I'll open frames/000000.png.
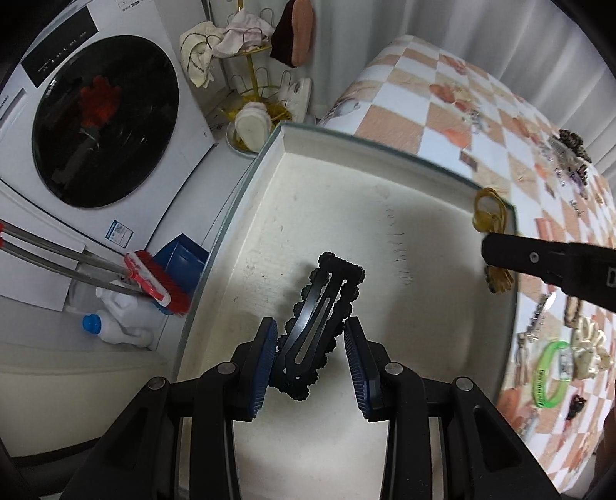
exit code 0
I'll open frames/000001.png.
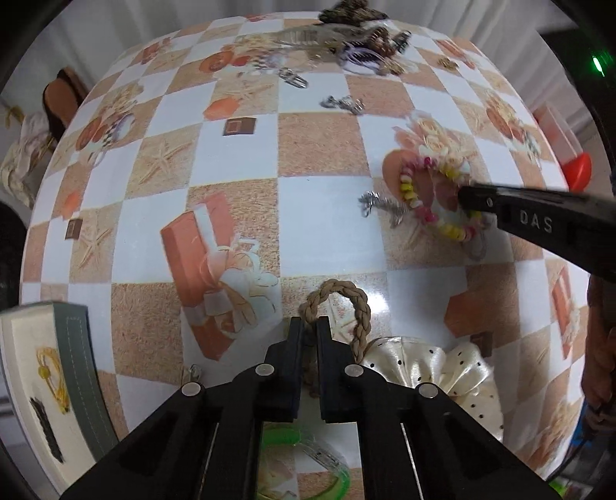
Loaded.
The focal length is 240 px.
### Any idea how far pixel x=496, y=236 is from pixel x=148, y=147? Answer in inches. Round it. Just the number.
12

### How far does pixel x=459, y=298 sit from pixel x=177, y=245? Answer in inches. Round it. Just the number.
8

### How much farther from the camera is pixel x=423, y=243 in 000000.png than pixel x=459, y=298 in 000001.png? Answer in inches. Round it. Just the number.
1

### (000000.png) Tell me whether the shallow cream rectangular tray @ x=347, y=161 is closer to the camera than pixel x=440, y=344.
no

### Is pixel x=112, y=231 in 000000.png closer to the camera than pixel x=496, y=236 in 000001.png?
no

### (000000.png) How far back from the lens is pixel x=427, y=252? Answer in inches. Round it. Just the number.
7

